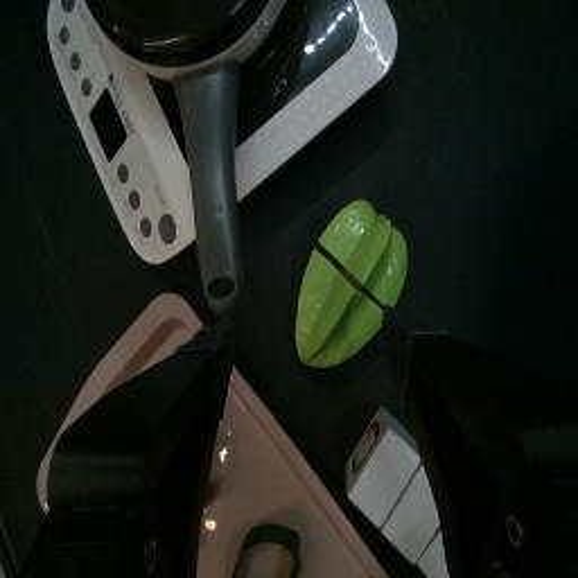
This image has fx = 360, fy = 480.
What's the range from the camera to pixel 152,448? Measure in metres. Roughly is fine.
0.07 metres.

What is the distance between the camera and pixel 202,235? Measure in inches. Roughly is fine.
6 inches.

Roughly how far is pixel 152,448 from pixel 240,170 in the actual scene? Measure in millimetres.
140 millimetres.

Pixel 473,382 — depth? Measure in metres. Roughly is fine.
0.09 metres.

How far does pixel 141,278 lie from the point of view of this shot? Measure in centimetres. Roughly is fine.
24 centimetres.

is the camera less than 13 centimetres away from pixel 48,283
No.

